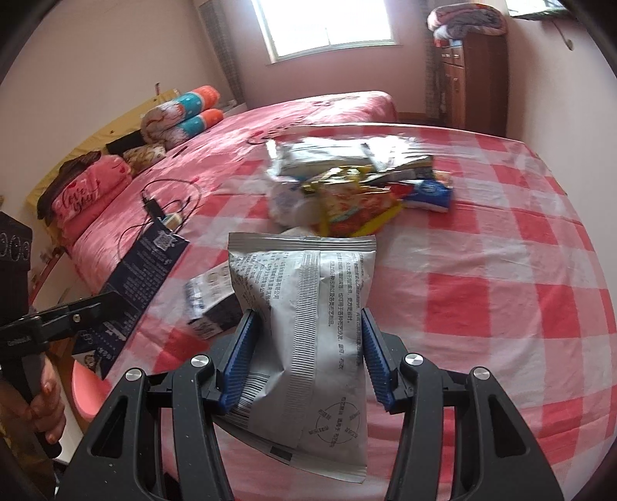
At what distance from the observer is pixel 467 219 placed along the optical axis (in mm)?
215

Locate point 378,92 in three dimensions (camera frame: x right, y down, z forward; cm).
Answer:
(45.4, -109.8, 128.3)

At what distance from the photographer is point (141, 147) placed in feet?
4.723

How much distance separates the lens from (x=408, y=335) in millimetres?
158

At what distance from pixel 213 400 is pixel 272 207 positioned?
0.812 feet

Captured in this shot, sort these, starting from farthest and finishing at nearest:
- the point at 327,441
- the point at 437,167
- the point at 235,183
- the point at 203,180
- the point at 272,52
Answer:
1. the point at 272,52
2. the point at 203,180
3. the point at 235,183
4. the point at 437,167
5. the point at 327,441

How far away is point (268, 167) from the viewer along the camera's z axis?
0.396 m

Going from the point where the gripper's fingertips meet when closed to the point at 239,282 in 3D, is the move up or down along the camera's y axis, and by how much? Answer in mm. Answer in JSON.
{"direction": "up", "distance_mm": 21}

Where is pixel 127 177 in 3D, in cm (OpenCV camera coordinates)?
(-130.0, -54.7, 124.4)

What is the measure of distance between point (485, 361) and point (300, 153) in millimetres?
297

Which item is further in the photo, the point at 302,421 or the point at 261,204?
the point at 261,204

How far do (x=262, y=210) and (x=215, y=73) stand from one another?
318.8 centimetres

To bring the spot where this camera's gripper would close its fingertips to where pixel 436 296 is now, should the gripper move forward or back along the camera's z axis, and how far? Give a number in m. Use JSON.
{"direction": "forward", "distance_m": 0.042}

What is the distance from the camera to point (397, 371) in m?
0.069

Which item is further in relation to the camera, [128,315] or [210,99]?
[210,99]

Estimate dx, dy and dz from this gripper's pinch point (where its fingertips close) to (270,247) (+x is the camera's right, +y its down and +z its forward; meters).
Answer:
(-0.026, -0.041, 0.016)

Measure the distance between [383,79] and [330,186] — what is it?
2534mm

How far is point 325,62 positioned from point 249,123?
155.7 centimetres

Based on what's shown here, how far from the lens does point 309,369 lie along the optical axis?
88 mm

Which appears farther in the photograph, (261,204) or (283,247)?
(261,204)

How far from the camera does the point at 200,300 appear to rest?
0.190 meters

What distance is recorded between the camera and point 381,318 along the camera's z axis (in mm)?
173

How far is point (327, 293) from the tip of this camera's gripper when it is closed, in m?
0.024

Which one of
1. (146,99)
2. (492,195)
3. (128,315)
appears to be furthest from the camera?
(146,99)

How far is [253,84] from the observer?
2.348 meters

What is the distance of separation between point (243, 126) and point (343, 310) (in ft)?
4.707

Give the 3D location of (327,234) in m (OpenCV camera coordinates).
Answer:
(0.015, -0.018, 0.211)
